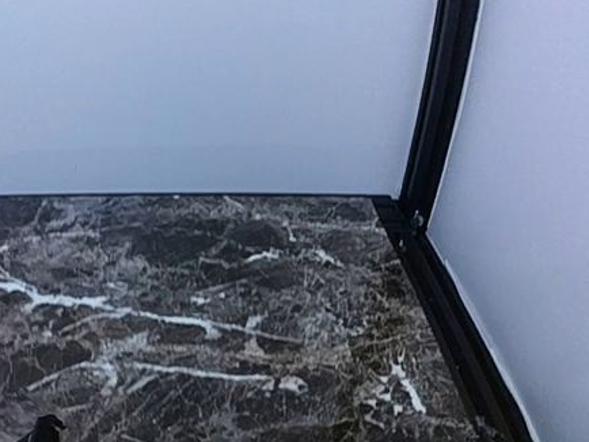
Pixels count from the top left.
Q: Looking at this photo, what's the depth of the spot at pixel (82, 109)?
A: roughly 399 mm
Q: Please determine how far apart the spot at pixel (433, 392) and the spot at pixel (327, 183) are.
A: roughly 269 mm
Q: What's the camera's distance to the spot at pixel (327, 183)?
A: roughly 487 mm
